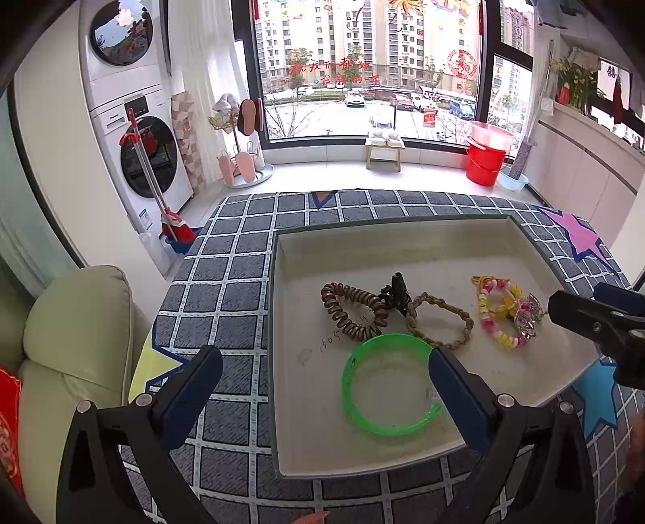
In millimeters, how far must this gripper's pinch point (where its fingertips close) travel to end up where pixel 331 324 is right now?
70

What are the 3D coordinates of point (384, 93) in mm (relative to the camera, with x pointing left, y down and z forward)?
(-441, -1345, 1438)

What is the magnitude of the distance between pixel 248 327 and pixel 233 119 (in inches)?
62.85

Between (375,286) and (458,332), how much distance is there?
0.283ft

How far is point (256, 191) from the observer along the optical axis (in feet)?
4.961

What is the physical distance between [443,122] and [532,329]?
1.996m

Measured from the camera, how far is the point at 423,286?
22.1 cm

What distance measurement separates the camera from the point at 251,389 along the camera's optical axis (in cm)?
16.7

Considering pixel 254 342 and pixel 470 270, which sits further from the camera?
pixel 470 270

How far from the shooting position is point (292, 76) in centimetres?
136.7

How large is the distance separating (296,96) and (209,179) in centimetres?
90.7

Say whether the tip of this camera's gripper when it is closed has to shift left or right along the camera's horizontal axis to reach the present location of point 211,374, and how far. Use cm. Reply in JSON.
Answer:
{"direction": "left", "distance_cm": 4.8}

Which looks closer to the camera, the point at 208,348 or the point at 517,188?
the point at 208,348

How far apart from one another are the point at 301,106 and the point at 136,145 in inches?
50.61

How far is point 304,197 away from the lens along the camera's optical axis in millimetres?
340

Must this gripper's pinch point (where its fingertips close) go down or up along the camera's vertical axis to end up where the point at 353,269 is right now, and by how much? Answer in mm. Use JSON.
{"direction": "up", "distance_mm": 41}

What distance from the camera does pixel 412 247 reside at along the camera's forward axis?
25.1 centimetres

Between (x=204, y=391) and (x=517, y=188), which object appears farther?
(x=517, y=188)

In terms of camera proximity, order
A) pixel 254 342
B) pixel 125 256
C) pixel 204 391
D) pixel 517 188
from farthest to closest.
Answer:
pixel 517 188, pixel 125 256, pixel 254 342, pixel 204 391

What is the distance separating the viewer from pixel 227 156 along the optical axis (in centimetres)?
143.8

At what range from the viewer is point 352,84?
4.609 feet

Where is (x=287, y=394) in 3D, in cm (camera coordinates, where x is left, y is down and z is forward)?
(2.7, 8.4, 16.0)

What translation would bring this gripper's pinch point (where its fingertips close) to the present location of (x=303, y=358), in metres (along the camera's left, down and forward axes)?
(0.016, 0.028, 0.051)

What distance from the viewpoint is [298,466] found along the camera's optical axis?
12.5 cm

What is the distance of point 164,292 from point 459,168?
220.6 centimetres

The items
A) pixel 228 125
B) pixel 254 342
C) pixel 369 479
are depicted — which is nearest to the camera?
pixel 369 479

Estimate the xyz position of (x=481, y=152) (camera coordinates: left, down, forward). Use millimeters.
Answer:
(-1109, -871, 1356)
